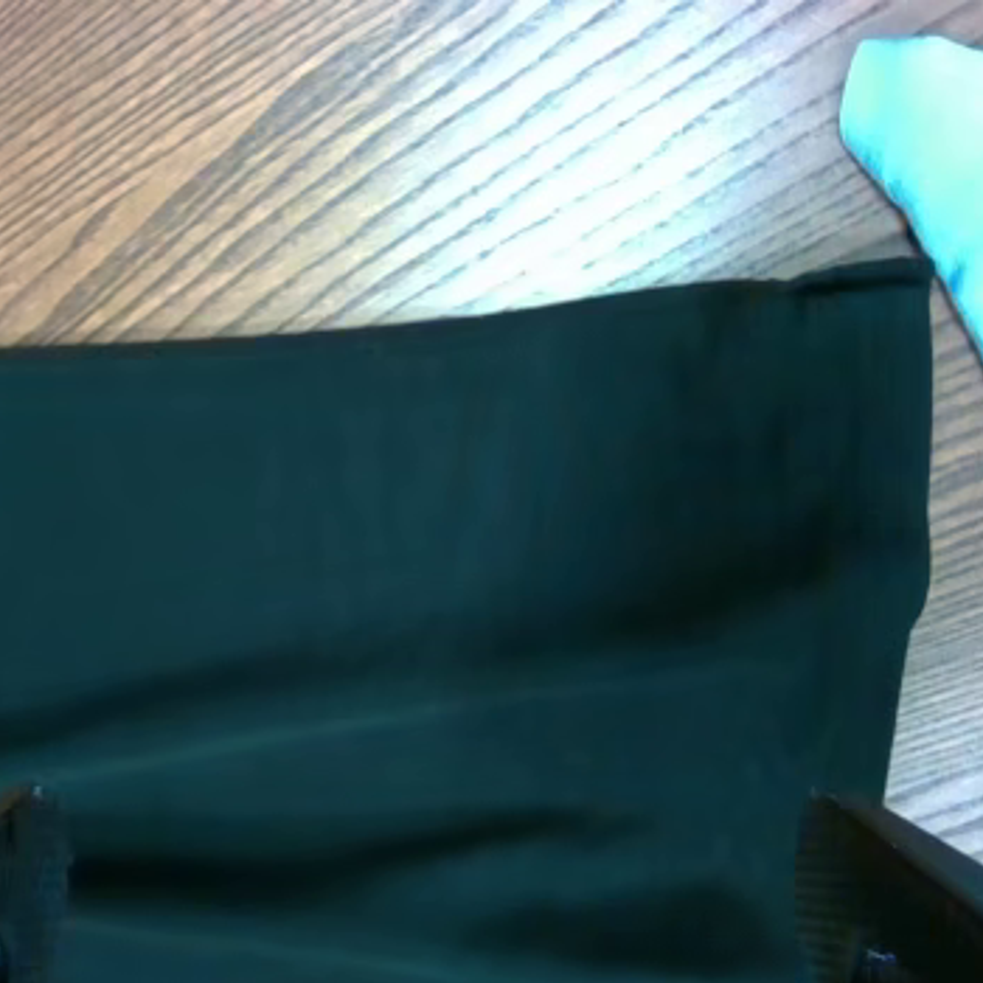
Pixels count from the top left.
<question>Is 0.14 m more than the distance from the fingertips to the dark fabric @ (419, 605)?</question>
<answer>No</answer>
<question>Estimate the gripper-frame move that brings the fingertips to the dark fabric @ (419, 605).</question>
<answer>Left 0.004 m, then down 0.091 m, then forward 0.199 m</answer>
